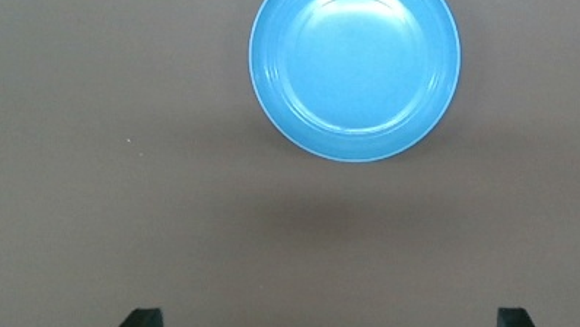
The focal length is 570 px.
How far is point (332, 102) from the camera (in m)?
0.550
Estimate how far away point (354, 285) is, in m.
0.588
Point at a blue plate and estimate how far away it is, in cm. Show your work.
Location: (354, 43)
Edge pixels: (249, 56), (459, 56)
Size in pixels = 459 - 249 = 210 px
True size ≈ 19.6 cm
Depth = focal length · true size / size in pixels = 570 · 19.6 / 210 = 53.2 cm
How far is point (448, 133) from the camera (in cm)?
56.5
